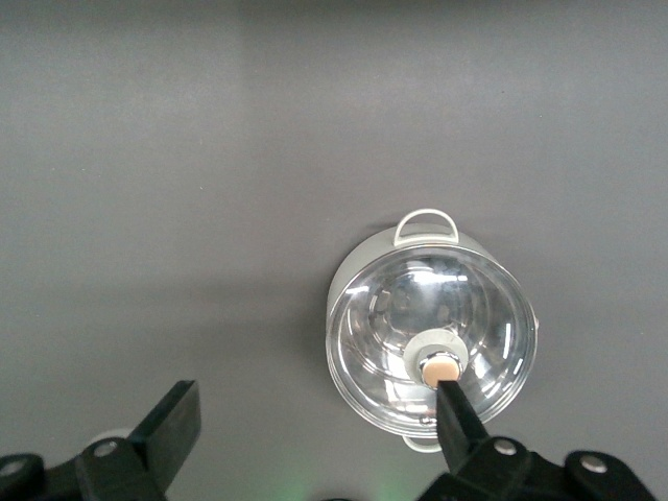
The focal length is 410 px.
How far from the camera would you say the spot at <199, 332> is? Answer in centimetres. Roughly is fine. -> 60
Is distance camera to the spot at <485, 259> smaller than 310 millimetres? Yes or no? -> no
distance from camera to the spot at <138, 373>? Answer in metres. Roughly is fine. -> 0.62
